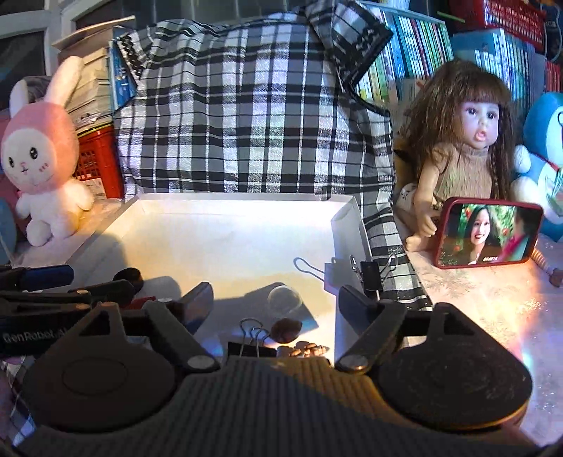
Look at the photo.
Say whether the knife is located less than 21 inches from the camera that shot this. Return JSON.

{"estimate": null}

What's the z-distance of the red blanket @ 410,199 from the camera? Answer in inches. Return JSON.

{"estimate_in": null}

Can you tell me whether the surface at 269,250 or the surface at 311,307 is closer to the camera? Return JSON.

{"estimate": "surface at 311,307"}

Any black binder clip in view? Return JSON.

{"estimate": true}

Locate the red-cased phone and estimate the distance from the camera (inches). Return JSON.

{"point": [489, 237], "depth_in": 8.7}

